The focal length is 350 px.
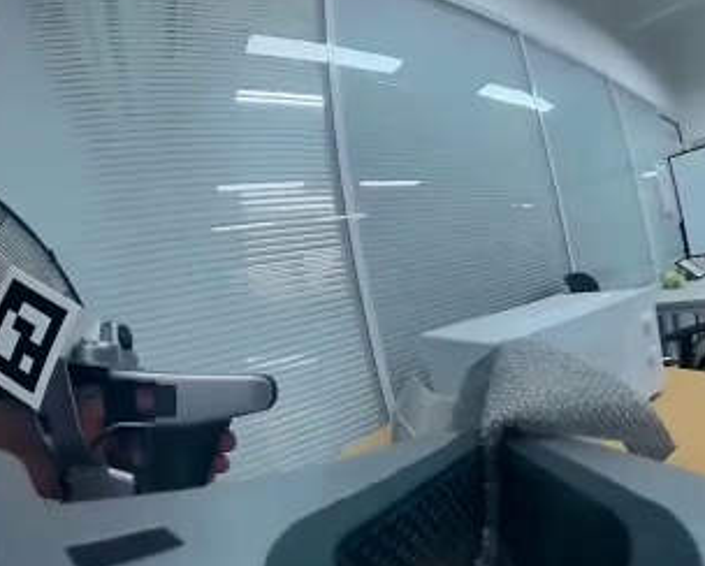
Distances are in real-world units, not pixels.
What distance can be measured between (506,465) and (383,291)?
1.018 metres

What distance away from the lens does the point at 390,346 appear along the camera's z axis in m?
1.090

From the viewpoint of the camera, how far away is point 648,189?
74.30 inches

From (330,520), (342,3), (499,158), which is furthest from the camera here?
(499,158)

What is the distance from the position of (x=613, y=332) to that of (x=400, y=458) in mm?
650

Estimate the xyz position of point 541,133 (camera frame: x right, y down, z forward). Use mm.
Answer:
(898, -763, 1474)

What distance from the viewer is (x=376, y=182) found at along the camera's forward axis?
3.702ft

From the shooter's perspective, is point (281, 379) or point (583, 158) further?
point (583, 158)

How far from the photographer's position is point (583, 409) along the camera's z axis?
0.272 feet

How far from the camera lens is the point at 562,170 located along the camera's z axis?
1503 mm

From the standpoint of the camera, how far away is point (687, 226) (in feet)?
5.949

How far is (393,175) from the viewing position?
1152 millimetres

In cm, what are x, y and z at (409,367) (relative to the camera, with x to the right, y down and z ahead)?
(16.9, 26.8, 110.0)

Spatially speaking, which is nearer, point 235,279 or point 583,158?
point 235,279

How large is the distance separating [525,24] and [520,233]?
1.298 m

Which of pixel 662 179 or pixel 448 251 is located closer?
pixel 448 251

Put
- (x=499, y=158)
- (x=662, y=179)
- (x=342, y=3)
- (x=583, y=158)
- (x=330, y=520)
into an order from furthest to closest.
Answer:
(x=662, y=179), (x=583, y=158), (x=499, y=158), (x=342, y=3), (x=330, y=520)

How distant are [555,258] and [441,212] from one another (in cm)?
65.1

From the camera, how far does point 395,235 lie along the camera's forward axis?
113.3 cm

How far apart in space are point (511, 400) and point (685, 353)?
175.0 centimetres

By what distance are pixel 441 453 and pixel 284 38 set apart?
1310 mm

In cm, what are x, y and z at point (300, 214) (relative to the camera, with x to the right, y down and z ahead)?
(-15.3, -19.3, 104.2)

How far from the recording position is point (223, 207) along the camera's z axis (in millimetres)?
974
